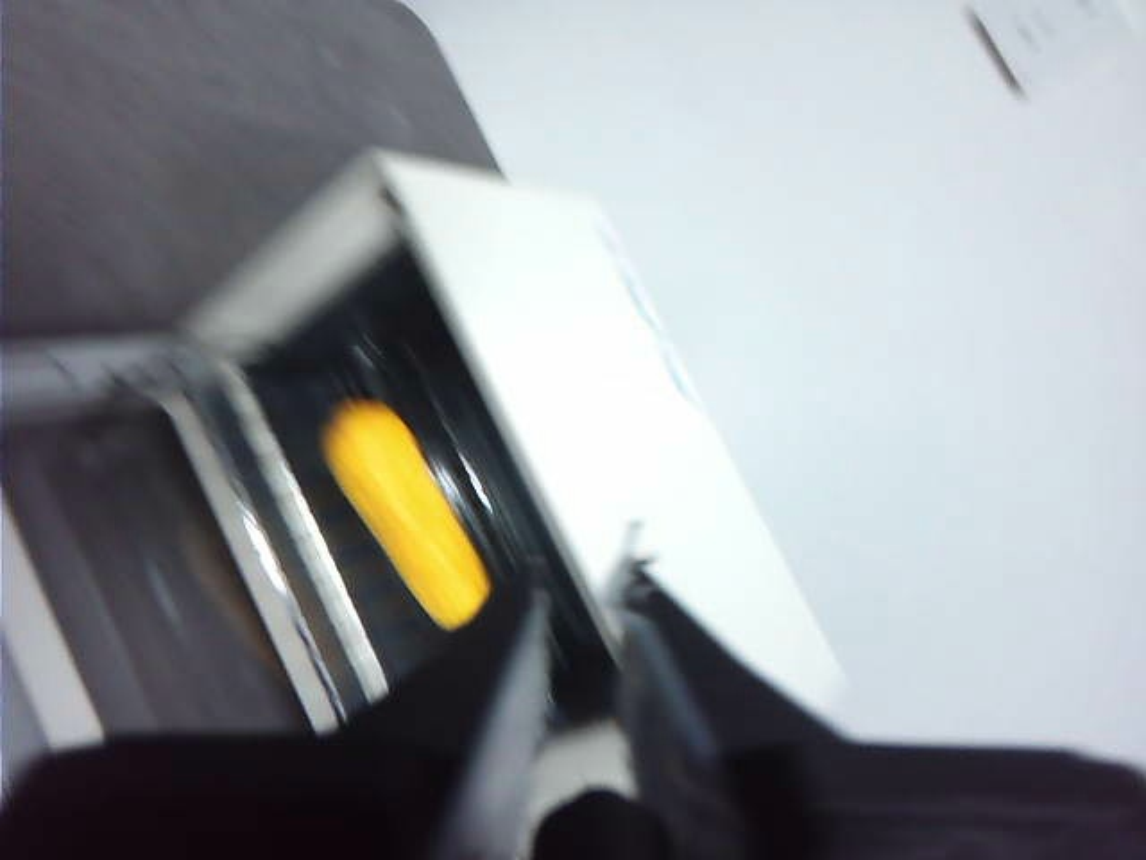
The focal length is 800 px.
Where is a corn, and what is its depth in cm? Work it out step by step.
Location: (409, 511)
Endpoints: (371, 533), (441, 490)
Span in the image = √((441 - 371)² + (533 - 490)²) = 82 px
Physical span ≈ 4.1 cm
Distance = focal length × physical span / span in the image = 800 × 4.1 / 82 = 40.0 cm
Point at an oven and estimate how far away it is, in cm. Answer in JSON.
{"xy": [609, 395], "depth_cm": 42.8}
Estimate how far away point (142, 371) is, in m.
0.413
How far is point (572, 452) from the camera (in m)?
0.376
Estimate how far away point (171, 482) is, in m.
0.436
